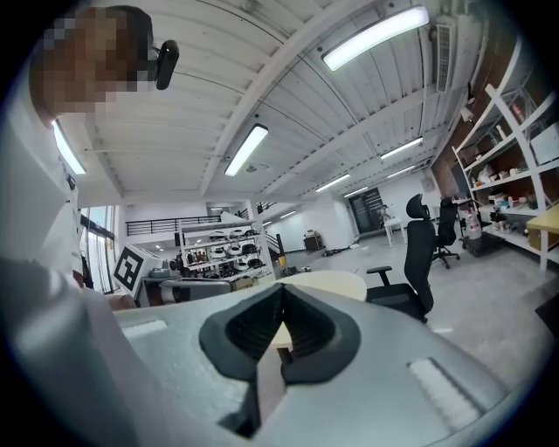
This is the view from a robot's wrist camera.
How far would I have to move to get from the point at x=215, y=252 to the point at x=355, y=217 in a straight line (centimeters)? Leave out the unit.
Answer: 509
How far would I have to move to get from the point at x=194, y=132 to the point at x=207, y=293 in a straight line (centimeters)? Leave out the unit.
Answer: 207
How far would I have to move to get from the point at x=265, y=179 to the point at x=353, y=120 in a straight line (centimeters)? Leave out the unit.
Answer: 234
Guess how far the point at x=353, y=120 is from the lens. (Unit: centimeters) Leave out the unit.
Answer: 176
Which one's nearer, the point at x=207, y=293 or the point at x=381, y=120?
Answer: point at x=207, y=293
